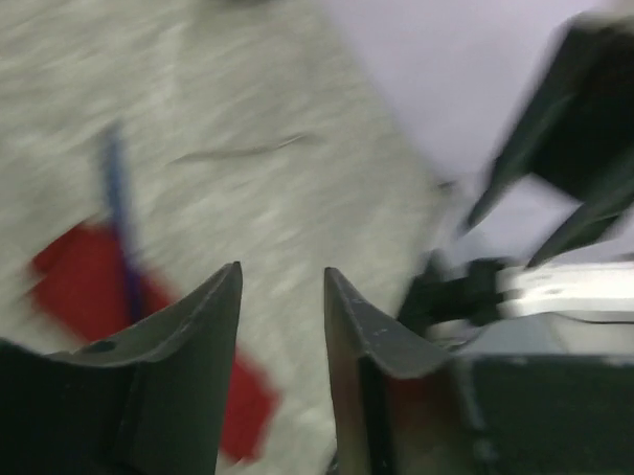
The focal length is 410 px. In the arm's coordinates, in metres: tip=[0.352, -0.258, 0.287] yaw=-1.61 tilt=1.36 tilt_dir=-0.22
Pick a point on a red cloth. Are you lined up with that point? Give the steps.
Red cloth: at (80, 289)
Where the gripper would land if lowered straight down: (88, 344)
Offset right in the image ≈ -0.020 m
Offset up in the image ≈ 0.038 m
Image right, in the arm's axes = (cos(yaw), sin(yaw)) = (cos(-1.61), sin(-1.61)) = (-0.039, -0.999)
Image up, in the arm's axes = (-sin(yaw), cos(yaw)) = (0.999, -0.039)
Move = offset right · image right + offset up · image up = -0.020 · (-0.039, -0.999) + 0.038 · (0.999, -0.039) = (0.039, 0.018) m
Target = tip + move = (0.352, -0.258) + (0.039, 0.018) = (0.391, -0.240) m
Length of the move = √(0.039² + 0.018²) = 0.043 m
Lined up (within 0.02 m)? 0.043 ≥ 0.02, so no
